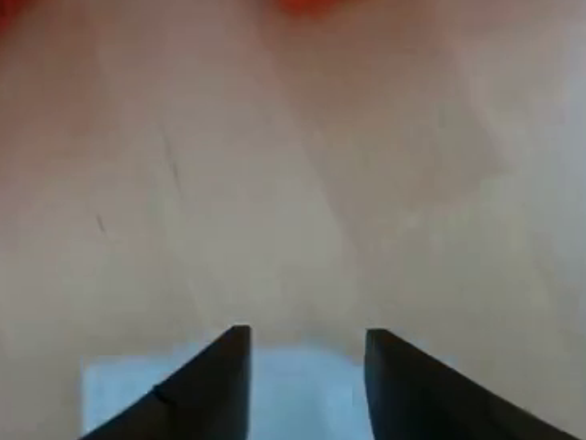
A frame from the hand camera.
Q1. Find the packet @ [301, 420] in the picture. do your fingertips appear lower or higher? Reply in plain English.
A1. The fingertips are higher in the picture.

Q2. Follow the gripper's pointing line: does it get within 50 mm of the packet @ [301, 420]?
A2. yes

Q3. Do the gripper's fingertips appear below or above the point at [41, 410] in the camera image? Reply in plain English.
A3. The gripper's fingertips appear above the point at [41, 410] in the camera image.

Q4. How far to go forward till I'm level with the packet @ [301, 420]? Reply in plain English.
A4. Measured along the approach axis, the fingertips are short of the packet @ [301, 420] by 12 mm.

